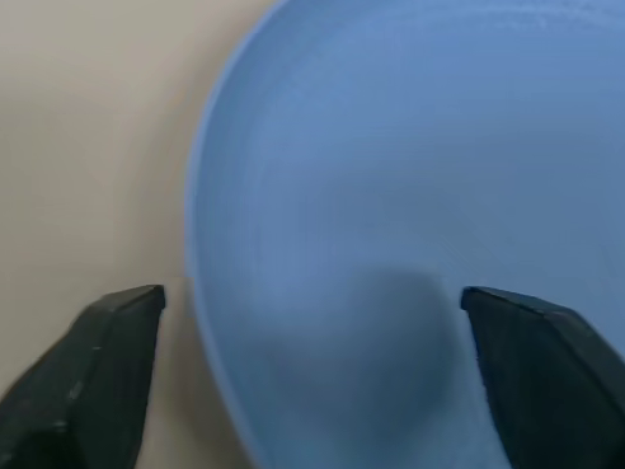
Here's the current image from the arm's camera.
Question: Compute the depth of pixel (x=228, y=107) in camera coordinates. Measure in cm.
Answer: Pixel (x=228, y=107) sits about 11.3cm away.

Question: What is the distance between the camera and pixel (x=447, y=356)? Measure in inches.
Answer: It's roughly 4.2in from the lens.

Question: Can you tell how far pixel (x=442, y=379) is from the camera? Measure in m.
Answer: Its depth is about 0.105m.

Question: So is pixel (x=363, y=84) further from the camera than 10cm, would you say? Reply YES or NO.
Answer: YES

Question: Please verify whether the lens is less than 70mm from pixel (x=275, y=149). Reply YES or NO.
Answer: NO

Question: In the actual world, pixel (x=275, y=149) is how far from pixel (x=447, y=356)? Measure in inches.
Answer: Somewhere around 2.4in.

